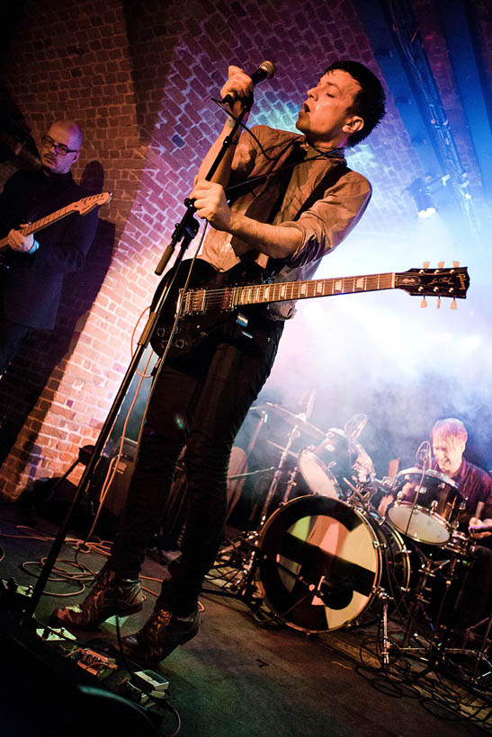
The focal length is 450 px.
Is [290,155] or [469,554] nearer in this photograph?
[290,155]

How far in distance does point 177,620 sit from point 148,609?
2.54 feet

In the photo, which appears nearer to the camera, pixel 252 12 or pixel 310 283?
pixel 310 283

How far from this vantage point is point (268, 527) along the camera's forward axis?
3.59 m

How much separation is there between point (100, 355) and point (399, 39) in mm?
4431

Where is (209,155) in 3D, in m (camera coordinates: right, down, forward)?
(-0.17, -0.97, 2.04)

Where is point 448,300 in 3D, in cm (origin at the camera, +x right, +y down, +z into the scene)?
(399, -134, 886)

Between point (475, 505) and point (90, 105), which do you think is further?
point (475, 505)

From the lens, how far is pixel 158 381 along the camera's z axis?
2041 mm

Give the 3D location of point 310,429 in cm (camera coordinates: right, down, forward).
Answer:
(77, 72, 534)

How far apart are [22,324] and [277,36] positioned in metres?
3.86

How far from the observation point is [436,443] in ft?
21.2

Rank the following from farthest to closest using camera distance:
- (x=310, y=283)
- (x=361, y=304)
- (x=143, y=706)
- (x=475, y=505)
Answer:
(x=361, y=304)
(x=475, y=505)
(x=310, y=283)
(x=143, y=706)

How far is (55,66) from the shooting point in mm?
5129

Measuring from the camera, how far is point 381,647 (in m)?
3.42

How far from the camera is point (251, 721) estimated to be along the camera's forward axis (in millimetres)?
1604

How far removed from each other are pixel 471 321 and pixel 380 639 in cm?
694

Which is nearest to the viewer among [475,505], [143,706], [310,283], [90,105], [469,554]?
[143,706]

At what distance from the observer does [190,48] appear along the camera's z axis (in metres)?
4.32

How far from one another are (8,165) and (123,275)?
237 centimetres

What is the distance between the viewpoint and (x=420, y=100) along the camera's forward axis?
5.23 metres

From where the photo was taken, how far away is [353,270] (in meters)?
8.38

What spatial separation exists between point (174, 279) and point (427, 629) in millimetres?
5684
